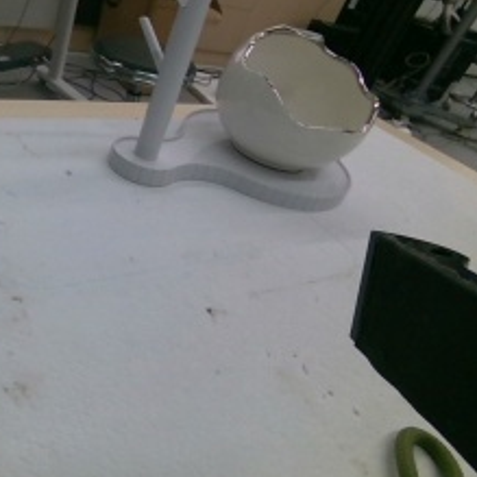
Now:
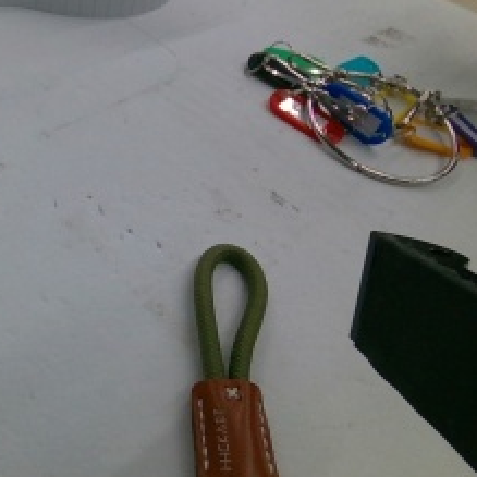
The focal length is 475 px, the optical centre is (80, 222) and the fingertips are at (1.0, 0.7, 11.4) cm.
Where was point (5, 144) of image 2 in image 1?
[225, 295]
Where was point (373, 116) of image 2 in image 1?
out of view
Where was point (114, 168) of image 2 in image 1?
[312, 337]
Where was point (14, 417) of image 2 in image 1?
out of view
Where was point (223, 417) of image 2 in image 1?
out of view
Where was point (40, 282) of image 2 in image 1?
[263, 415]
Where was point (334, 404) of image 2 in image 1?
out of view
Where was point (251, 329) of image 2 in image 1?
out of view
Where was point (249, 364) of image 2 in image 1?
out of view
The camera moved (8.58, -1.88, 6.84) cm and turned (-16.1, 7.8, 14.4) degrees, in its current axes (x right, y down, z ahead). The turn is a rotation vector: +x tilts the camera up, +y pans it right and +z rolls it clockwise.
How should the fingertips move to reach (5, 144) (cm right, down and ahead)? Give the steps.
In image 1: (225, 295)
Lens distortion: small
Without the rotation = (225, 295) rotated by (16.1, -7.8, -14.4) degrees = (154, 132)
Shift in x = 154 - 5 = 149 px
Pixels from centre = 154 - 80 = 74 px
Depth = (focal length * move right - pixels from centre * move ahead) / shift = (475 * 8.58 - 74 * 6.84) / 149 = (4075.5 - 506.16) / 149 = 3569.34 / 149 = 24.0 cm
Right of the camera = (x - centre x) * depth / focal length = (5 - 80) * 24.0 / 475 = -3.8 cm
Down from the camera = (y - centre y) * depth / focal length = (144 - 222) * 24.0 / 475 = -3.9 cm
From the fingertips = (right, down, depth) - fingertips = (-3.8, -3.9, 24.0) - (1.0, 0.7, 11.4) = (-4.8, -4.6, 12.6) cm
If I closed now, would that point be between the fingertips? no
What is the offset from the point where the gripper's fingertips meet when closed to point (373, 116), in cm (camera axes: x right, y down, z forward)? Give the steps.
In image 1: out of view, so can't triangulate
Depth by eye: about 26.7 cm
Right of the camera = (x - centre x) * depth / focal length = (373 - 80) * 26.7 / 475 = 16.5 cm
Down from the camera = (y - centre y) * depth / focal length = (116 - 222) * 26.7 / 475 = -6.0 cm
From the fingertips = (right, down, depth) - fingertips = (16.5, -6.0, 26.7) - (1.0, 0.7, 11.4) = (15.5, -6.7, 15.3) cm
If I closed now, would that point be between the fingertips? no
